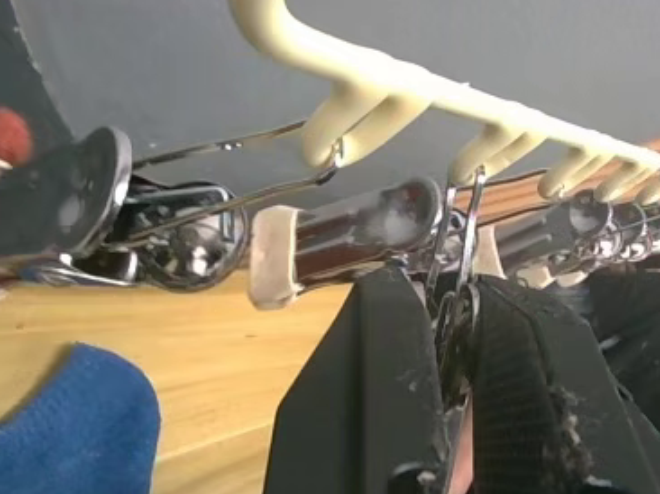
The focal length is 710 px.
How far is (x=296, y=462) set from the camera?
64 millimetres

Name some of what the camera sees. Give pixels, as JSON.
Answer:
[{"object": "small metal clip", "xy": [343, 233]}]

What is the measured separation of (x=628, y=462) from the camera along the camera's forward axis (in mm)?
62

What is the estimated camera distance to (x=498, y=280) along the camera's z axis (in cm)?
9.5

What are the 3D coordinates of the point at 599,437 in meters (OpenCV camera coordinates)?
(0.025, 0.018, 0.064)

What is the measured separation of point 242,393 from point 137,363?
74 mm

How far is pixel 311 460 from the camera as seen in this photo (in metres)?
0.064

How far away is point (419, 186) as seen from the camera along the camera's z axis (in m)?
0.118

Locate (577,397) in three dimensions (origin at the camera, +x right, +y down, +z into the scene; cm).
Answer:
(2.4, 1.5, 6.7)

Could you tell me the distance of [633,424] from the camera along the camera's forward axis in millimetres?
68

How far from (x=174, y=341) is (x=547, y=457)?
0.336 meters

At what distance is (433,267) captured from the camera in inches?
4.20

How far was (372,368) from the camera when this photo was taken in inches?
2.75
